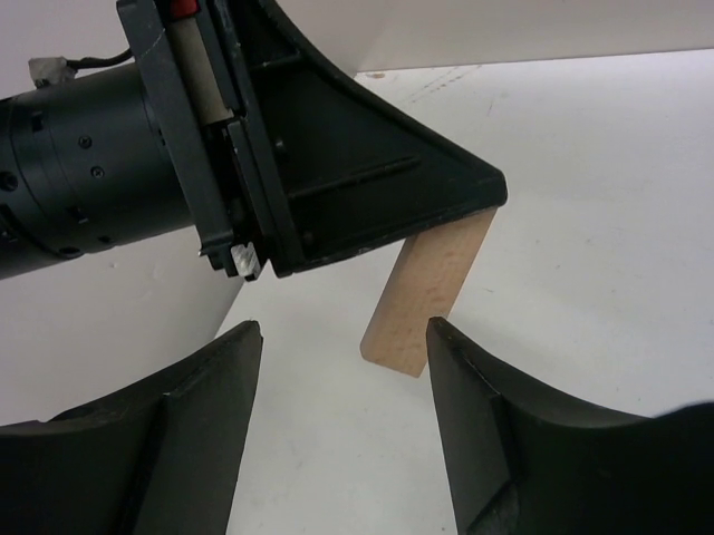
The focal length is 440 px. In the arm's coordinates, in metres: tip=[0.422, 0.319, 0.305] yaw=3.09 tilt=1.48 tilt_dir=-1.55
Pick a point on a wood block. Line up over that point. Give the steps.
Wood block: at (435, 261)
Going straight down, the gripper lands at: (375, 345)
Offset right in the image ≈ 0.029 m
Offset up in the image ≈ 0.024 m
Image right, in the arm's axes = (cos(yaw), sin(yaw)) = (cos(3.09), sin(3.09)) = (-0.999, 0.052)
Image up, in the arm's axes = (-sin(yaw), cos(yaw)) = (-0.052, -0.999)
Move = offset right · image right + offset up · image up = 0.029 · (-0.999, 0.052) + 0.024 · (-0.052, -0.999) = (-0.030, -0.022) m
New position = tip + move = (0.422, 0.319) + (-0.030, -0.022) = (0.392, 0.297) m
Length of the move = √((-0.030)² + (-0.022)²) = 0.037 m
Lined up already (within 0.02 m)? 0.037 ≥ 0.02, so no
